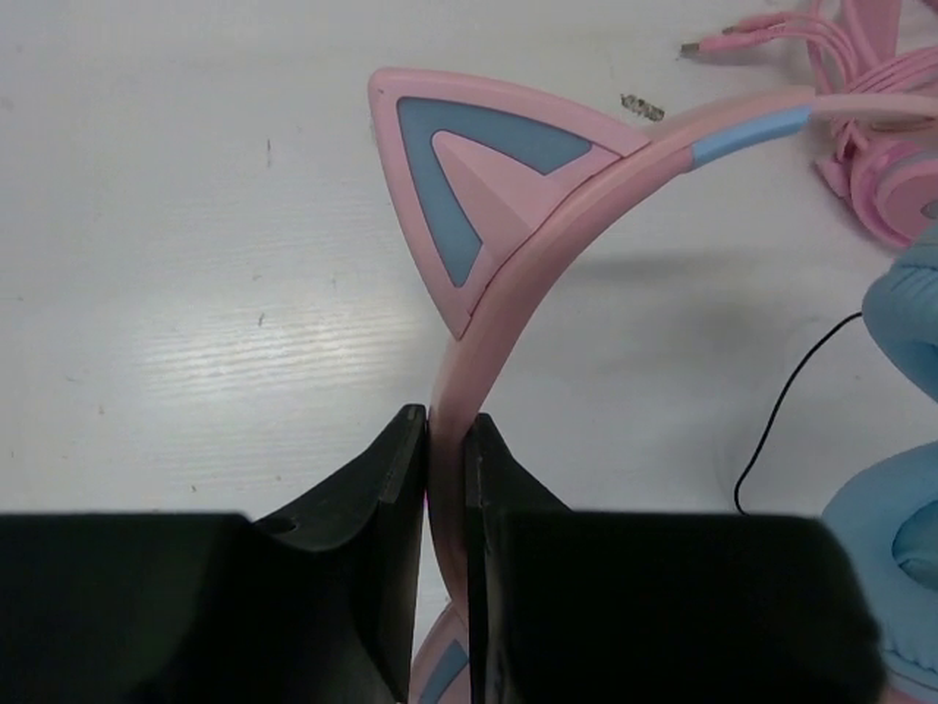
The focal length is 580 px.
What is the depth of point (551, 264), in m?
0.114
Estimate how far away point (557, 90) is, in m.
0.366
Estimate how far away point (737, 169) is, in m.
0.376
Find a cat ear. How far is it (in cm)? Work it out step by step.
Pixel: (484, 154)
Endpoints: (381, 71), (539, 225)
Span in pixels = √((539 − 381)² + (225 − 71)²) = 221 px
True span ≈ 4.1 cm
Depth = focal length × true span / span in pixels = 580 × 4.1 / 221 = 10.8 cm
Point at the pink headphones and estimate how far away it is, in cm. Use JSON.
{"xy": [884, 175], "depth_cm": 32.9}
